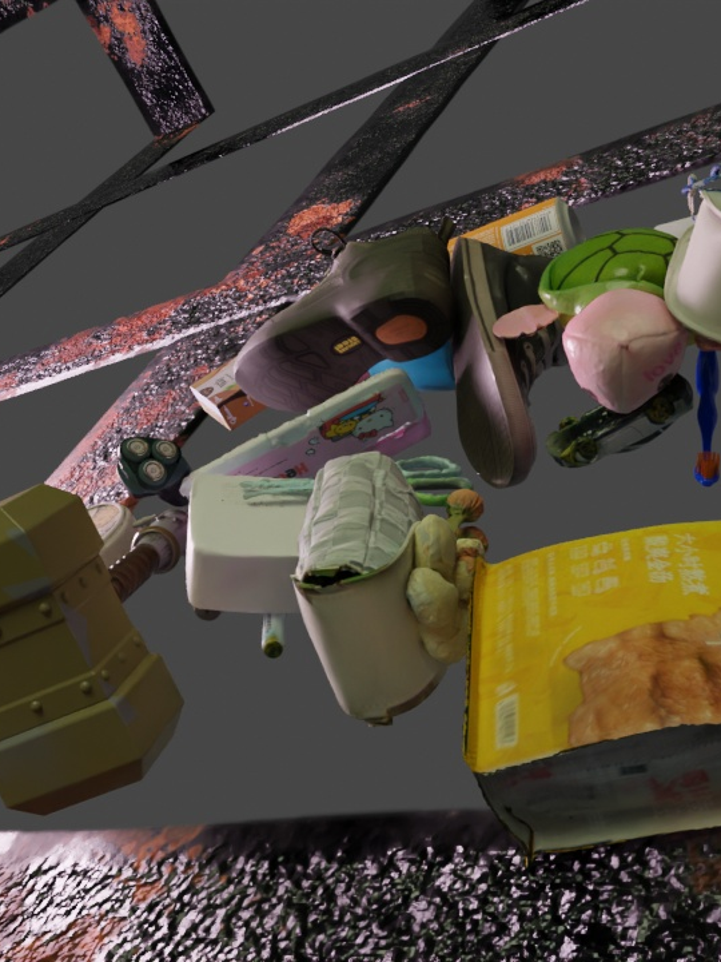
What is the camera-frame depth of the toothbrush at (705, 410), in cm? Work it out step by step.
Edge pixels: (708, 350), (706, 487)
True span across the line of sight ≈ 9.2 cm
Span in pixels = √((708 - 706)² + (487 - 350)²) = 137 px
Focal length ≈ 1230 px
Depth = focal length × true span / span in pixels = 1230 × 9.2 / 137 = 82.6 cm
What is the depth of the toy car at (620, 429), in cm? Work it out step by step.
Edge pixels: (549, 453), (694, 395)
True span across the line of sight ≈ 10.8 cm
Span in pixels = √((694 - 549)² + (453 - 395)²) = 156 px
Depth = focal length × true span / span in pixels = 1230 × 10.8 / 156 = 85.2 cm
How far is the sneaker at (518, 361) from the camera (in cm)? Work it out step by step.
Edge pixels: (505, 250), (510, 487)
True span across the line of sight ≈ 18.0 cm
Span in pixels = √((510 - 505)² + (487 - 250)²) = 237 px
Depth = focal length × true span / span in pixels = 1230 × 18.0 / 237 = 93.4 cm
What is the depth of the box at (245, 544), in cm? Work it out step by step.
Edge pixels: (245, 476), (245, 613)
True span across the line of sight ≈ 9.9 cm
Span in pixels = 613 - 476 = 137 px
Depth = focal length × true span / span in pixels = 1230 × 9.9 / 137 = 88.9 cm
